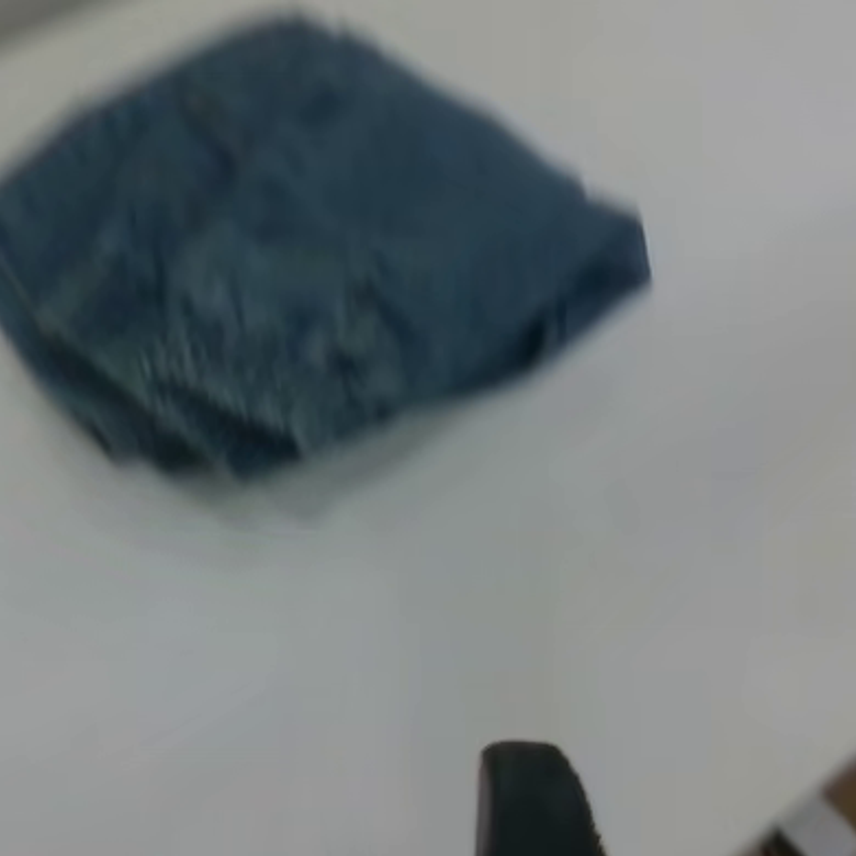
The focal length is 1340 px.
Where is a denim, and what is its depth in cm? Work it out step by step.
Pixel: (277, 251)
Edge pixels: (42, 379), (511, 134)
Span in the image = √((511 − 42)² + (379 − 134)²) = 529 px
Actual span ≈ 25.4 cm
Depth = focal length × actual span ÷ span in the image = 1340 × 25.4 ÷ 529 = 64.3 cm
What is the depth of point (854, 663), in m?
0.553
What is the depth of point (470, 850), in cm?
51.1
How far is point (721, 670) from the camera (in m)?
0.552
